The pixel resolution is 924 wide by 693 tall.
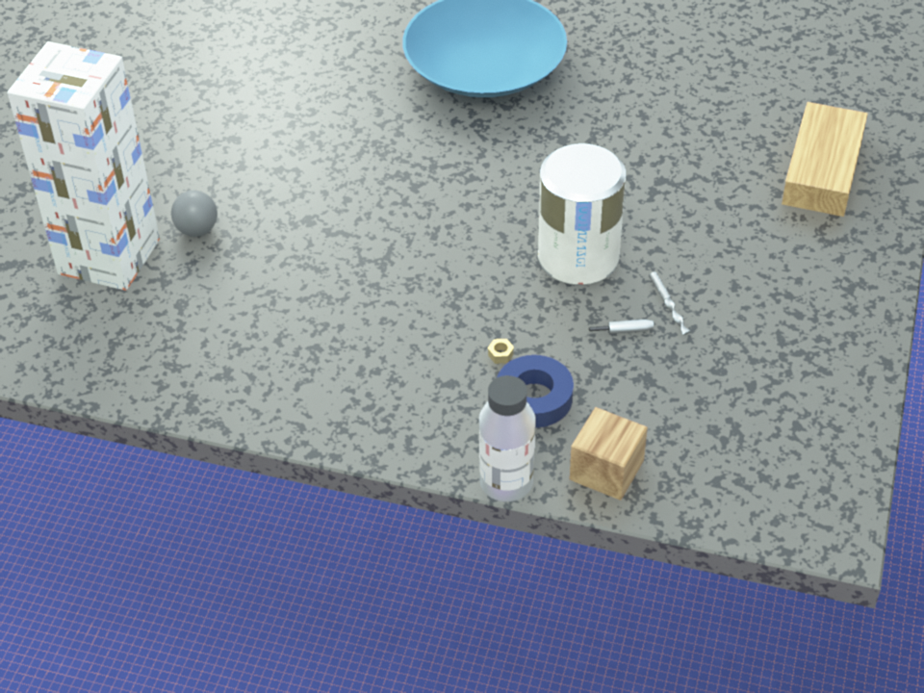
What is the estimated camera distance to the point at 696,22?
1.746m

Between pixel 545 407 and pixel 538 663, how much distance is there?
0.824 metres

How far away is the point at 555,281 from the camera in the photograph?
149.1cm

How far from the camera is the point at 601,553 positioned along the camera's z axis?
2.222 metres

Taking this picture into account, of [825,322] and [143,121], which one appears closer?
[825,322]

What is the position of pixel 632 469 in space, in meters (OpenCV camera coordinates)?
(0.137, 0.099, 1.323)

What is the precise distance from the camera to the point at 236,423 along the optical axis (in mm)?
1384

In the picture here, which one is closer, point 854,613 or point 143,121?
point 143,121

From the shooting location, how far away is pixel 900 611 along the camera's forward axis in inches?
84.81

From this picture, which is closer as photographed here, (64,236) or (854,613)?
(64,236)

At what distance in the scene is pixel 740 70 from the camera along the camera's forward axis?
1.691m

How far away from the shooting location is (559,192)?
1412 millimetres

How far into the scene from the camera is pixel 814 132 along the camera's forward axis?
157.8 centimetres

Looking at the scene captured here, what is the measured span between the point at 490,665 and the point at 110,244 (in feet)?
2.937

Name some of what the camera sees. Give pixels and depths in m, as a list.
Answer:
- can (580, 214): 1.418 m

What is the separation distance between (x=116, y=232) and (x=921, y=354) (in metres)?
1.418

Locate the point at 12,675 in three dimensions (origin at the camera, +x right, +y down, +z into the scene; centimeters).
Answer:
(-57.5, 42.1, 210.9)

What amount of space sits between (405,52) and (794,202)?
0.420 metres
